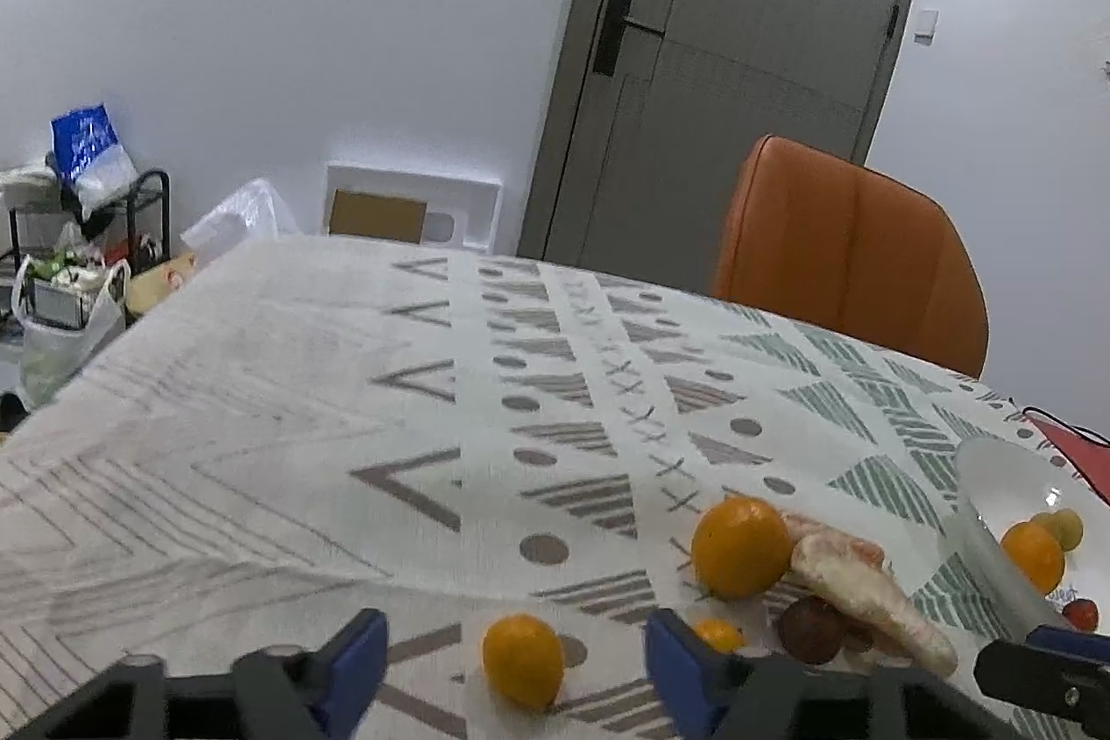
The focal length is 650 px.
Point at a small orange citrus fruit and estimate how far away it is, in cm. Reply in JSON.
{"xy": [525, 663], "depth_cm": 18.2}
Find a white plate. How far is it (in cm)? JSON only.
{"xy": [1007, 485], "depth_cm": 33.3}
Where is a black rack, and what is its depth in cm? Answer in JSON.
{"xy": [150, 188], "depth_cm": 146.3}
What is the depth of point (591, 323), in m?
0.426
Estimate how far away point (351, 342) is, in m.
0.343
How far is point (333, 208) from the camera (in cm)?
155.5
